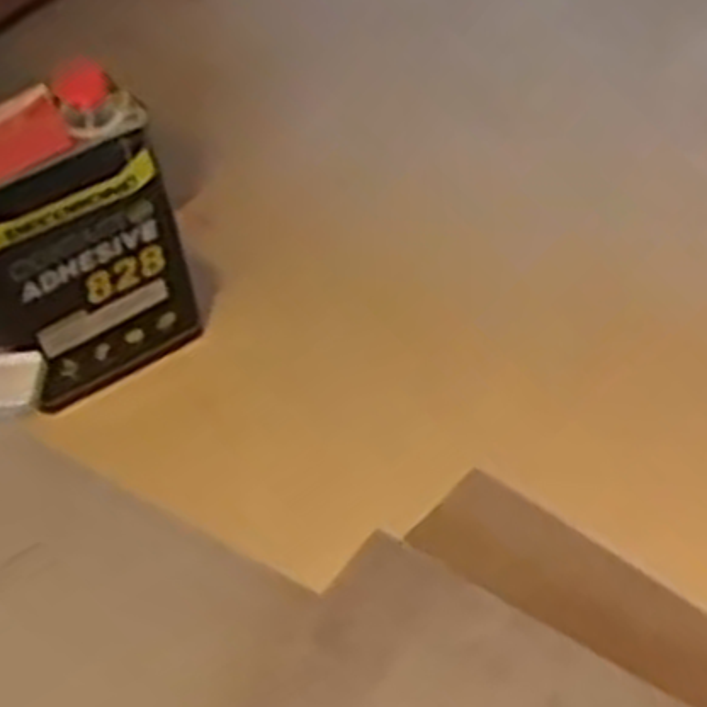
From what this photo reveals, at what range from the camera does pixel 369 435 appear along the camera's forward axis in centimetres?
125.4

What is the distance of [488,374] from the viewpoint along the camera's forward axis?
1302 mm

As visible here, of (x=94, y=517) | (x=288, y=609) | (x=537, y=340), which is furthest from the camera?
(x=537, y=340)

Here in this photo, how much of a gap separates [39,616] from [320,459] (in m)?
0.592

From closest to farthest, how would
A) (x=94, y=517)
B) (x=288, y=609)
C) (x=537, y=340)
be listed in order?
(x=288, y=609) < (x=94, y=517) < (x=537, y=340)

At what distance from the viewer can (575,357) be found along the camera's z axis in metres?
1.271

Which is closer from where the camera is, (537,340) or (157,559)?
(157,559)

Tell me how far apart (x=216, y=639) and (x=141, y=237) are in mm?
633

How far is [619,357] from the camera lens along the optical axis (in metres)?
1.256

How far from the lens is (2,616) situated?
0.663 metres

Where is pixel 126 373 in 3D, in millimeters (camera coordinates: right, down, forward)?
(-207, 19, 1251)

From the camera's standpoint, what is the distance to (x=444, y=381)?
1.299 meters

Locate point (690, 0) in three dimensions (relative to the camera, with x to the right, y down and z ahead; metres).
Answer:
(0.453, -0.473, 1.802)

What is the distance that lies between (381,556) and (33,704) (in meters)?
0.173

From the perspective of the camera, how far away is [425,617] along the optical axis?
1.916 feet

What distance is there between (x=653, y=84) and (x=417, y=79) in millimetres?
298

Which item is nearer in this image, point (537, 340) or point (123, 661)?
point (123, 661)

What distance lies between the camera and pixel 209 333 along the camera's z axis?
1.310 m

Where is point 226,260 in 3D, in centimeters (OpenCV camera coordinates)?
(-13.1, -9.6, 142.1)

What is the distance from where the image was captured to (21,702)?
0.621 metres

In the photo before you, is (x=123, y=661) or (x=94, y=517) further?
(x=94, y=517)

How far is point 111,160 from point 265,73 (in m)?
0.575

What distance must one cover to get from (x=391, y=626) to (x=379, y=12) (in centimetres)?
131.2
